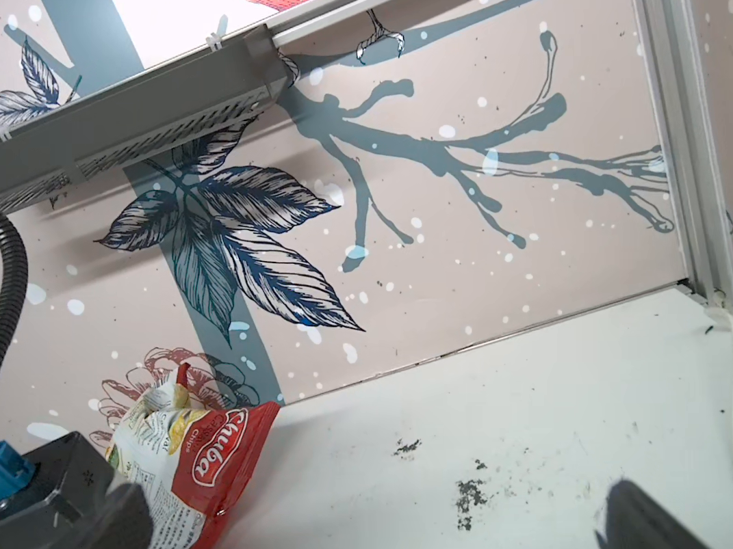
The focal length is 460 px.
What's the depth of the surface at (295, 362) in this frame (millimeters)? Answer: 661
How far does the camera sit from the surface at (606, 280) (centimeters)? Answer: 58.6
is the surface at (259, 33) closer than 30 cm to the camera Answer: no
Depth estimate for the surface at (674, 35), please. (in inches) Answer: 18.2
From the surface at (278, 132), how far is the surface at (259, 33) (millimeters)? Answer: 138
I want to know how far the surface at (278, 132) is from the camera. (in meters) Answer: 0.575
